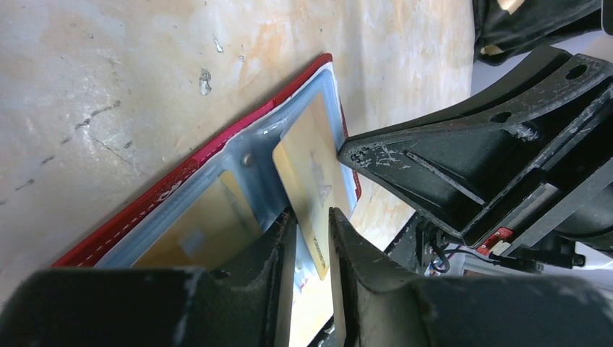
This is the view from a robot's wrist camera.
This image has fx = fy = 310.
Please report the distance between the lens and the tan card seen at (311, 170).
0.151 m

How far away does the surface at (478, 215) sit from the point where this was shot?
0.164 m

Which is nearer to us in this shot, the surface at (35, 120) or the surface at (157, 56)?
The surface at (35, 120)

the surface at (551, 131) vs the surface at (457, 82), which is further away
The surface at (457, 82)

